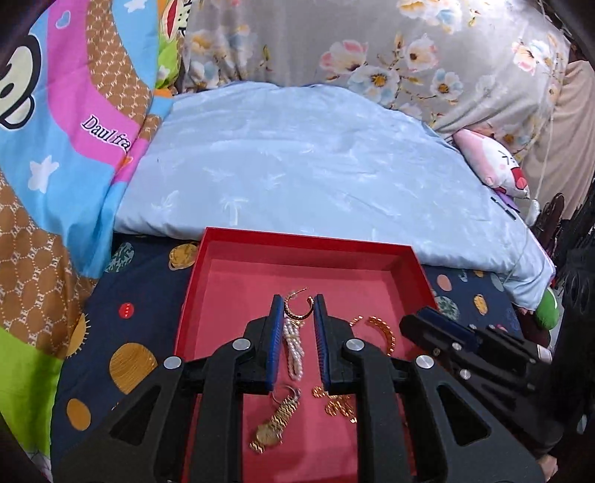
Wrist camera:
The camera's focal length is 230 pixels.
measured depth of the gold watch located at column 275, row 427: 13.3 cm
camera distance difference the surface at column 411, row 224 vs the surface at column 137, row 247: 7.9 cm
camera range to the surface at column 144, row 374: 14.6 cm
lens-to-surface at column 189, row 75 distance: 67.1 cm
estimated depth of the surface at column 124, row 211: 22.7 cm
estimated 3D distance, the surface at column 124, row 211 to the gold watch located at column 275, row 427: 28.7 cm
